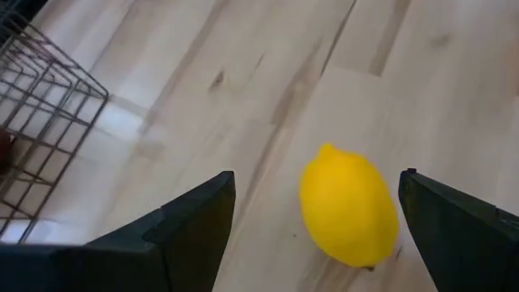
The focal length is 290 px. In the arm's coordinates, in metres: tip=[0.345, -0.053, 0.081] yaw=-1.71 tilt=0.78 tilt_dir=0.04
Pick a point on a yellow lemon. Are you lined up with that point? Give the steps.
Yellow lemon: pixel (348, 206)
Going straight down, the gripper lands at: (327, 204)
Offset right in the picture ≈ 0.011 m
Offset up in the picture ≈ -0.001 m
Picture right, in the arm's axes = (cos(yaw), sin(yaw)) = (cos(-1.71), sin(-1.71)) = (-0.139, -0.990)
Picture up, in the arm's axes = (-sin(yaw), cos(yaw)) = (0.990, -0.139)
Move = offset right * picture right + offset up * picture up = 0.011 * (-0.139, -0.990) + (-0.001) * (0.990, -0.139) = (-0.003, -0.011) m
Goal = tip + move = (0.345, -0.053) + (-0.003, -0.011) = (0.342, -0.064) m
Length of the move = sqrt((-0.003)^2 + (-0.011)^2) = 0.011 m
Lined up (within 0.02 m)? 0.011 < 0.02, so yes
